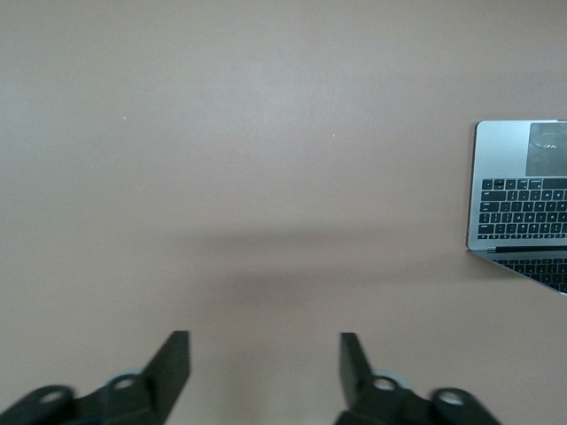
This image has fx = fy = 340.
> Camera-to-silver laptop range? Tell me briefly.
Roughly 563 mm from the viewpoint.
